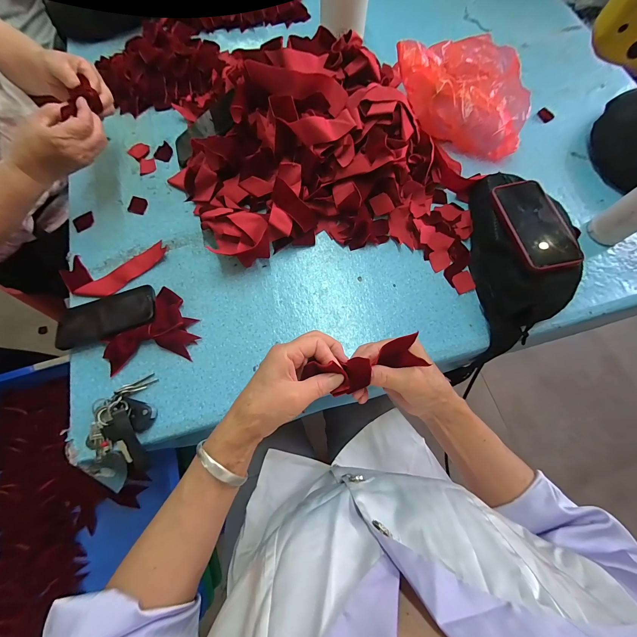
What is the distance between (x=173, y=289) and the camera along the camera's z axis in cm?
48.1

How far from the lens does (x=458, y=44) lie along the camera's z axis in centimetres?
61.4

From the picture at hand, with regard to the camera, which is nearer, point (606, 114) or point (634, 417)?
point (606, 114)

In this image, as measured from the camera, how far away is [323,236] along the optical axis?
1.687 ft

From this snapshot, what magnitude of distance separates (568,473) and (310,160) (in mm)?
1395

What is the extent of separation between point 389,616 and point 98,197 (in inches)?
27.96

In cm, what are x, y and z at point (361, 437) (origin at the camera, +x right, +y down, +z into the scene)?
(7.5, 20.9, 50.5)

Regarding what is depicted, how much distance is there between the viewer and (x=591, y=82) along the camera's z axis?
2.104 feet

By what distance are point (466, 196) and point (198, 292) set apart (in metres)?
0.515

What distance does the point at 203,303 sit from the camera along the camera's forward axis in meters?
0.479

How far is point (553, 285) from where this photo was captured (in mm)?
430

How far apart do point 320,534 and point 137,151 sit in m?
0.710

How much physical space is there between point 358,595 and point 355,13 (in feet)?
3.161

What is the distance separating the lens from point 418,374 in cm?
31.7

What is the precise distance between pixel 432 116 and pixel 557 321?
0.433 meters

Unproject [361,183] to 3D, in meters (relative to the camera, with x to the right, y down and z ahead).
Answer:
(0.073, -0.228, 0.487)

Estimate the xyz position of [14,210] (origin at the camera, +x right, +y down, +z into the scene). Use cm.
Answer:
(-46.1, -16.3, 43.7)

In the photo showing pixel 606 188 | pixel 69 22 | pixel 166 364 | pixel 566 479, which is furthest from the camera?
pixel 566 479

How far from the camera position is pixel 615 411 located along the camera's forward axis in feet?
3.635

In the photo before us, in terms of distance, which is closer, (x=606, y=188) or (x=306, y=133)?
(x=306, y=133)

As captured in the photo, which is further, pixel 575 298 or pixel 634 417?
pixel 634 417

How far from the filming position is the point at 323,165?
1.635ft

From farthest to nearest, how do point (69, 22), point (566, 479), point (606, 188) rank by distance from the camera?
1. point (566, 479)
2. point (69, 22)
3. point (606, 188)
